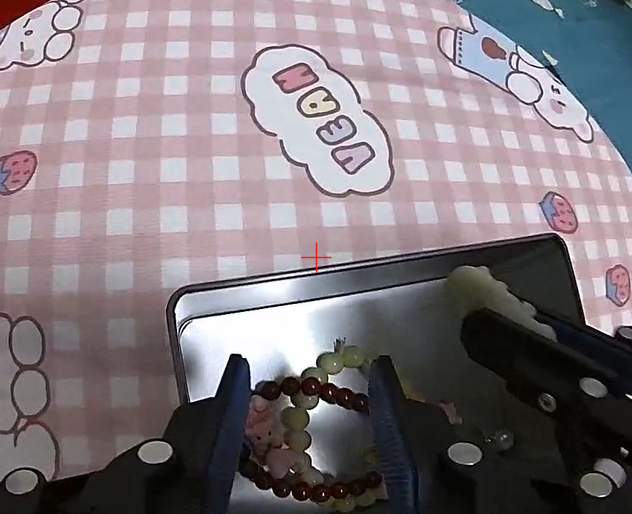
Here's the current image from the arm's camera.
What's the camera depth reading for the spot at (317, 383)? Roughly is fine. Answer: ~172 millimetres
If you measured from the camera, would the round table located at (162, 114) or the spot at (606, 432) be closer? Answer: The spot at (606, 432)
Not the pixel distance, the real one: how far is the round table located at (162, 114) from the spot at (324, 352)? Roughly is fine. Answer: ~133 millimetres
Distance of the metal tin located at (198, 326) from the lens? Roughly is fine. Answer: ~177 millimetres
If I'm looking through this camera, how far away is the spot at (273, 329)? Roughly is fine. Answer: ~185 millimetres
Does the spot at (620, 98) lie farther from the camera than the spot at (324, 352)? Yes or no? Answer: Yes
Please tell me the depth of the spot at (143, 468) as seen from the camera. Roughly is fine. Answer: ~70 millimetres
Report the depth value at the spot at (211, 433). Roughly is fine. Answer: ~85 millimetres
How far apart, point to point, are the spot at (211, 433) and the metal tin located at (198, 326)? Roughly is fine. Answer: ~95 millimetres
